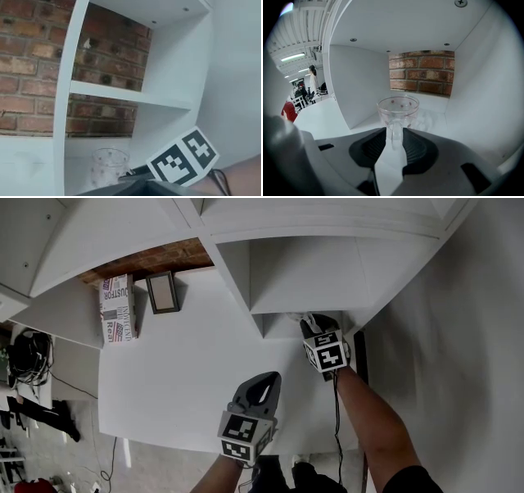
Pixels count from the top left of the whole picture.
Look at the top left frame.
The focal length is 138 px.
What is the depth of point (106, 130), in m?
0.552
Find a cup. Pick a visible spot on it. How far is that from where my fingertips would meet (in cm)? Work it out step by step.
Where the fingertips would meet: at (154, 176), depth ≈ 11.0 cm
Cup: at (109, 168), depth ≈ 28.0 cm
Ahead = object depth − fingertip depth = 28.0 − 11.0 = 17.0 cm
Right of the fingertips ≈ -8.4 cm
Down from the fingertips ≈ 6.8 cm
Straight-line distance = √(ahead² + right² + down²) = √(17.0² + (-8.4)² + 6.8²) = 20.1 cm
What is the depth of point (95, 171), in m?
0.287
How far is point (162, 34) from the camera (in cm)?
41.7
